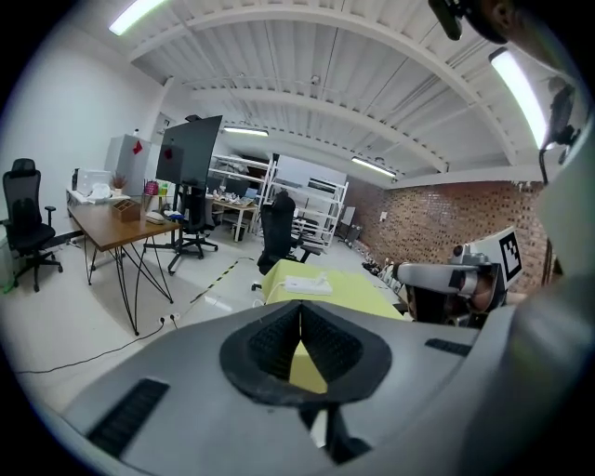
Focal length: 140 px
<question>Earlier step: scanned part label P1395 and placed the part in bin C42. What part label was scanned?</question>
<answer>P1395</answer>
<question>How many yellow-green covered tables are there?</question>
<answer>There is one table with a yellow-green cover.</answer>
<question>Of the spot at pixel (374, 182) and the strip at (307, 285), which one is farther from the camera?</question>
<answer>The spot at pixel (374, 182), I'd say.</answer>
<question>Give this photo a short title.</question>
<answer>Workshop seen from a robot gripper</answer>
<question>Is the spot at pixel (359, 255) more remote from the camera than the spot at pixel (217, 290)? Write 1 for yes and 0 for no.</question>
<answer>1</answer>
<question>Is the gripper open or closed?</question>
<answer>Slightly open</answer>
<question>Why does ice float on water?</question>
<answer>Ice floats because it is less dense than liquid water.</answer>
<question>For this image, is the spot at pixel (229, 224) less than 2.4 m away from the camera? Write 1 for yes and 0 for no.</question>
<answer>0</answer>
